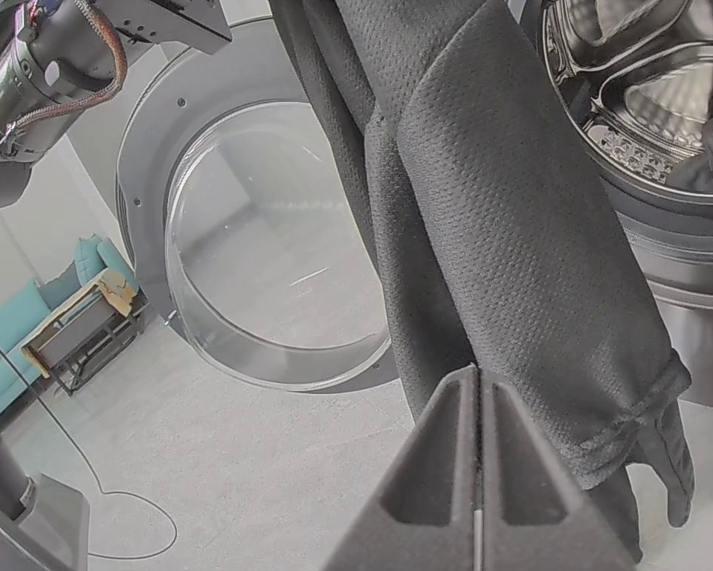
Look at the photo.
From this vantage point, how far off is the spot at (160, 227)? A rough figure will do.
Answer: 45 cm
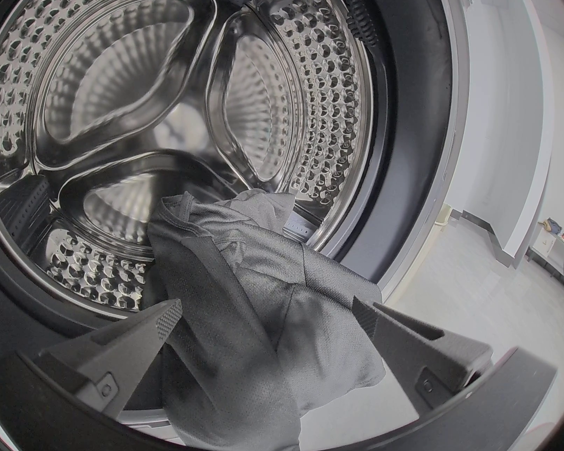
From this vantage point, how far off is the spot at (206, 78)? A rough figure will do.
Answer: 21 cm
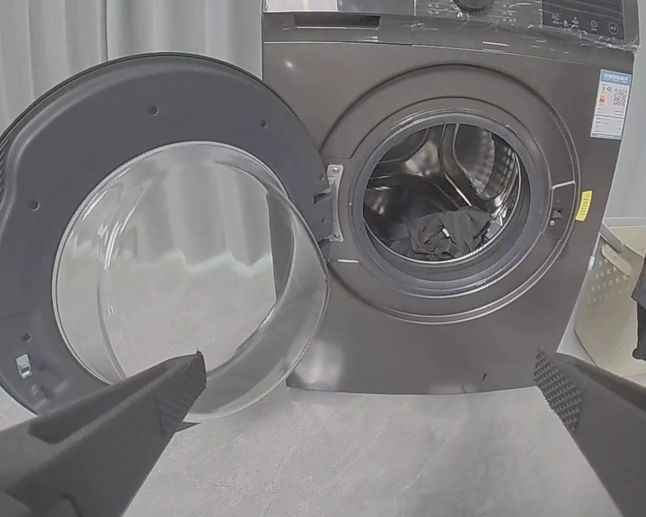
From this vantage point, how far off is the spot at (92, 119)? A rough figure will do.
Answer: 25 cm
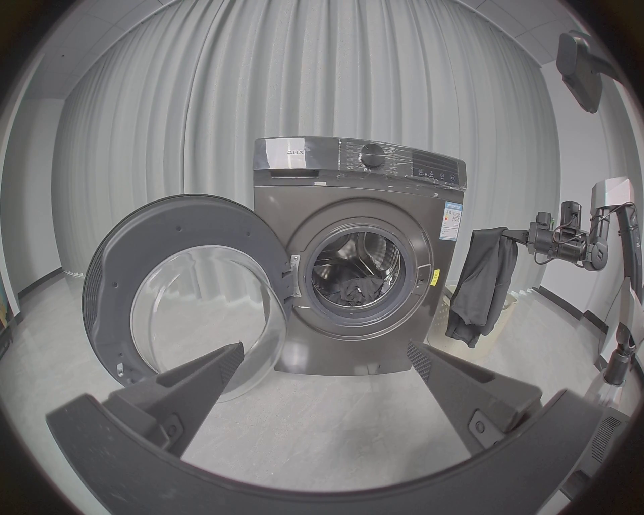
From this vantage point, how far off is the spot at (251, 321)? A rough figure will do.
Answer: 37 cm
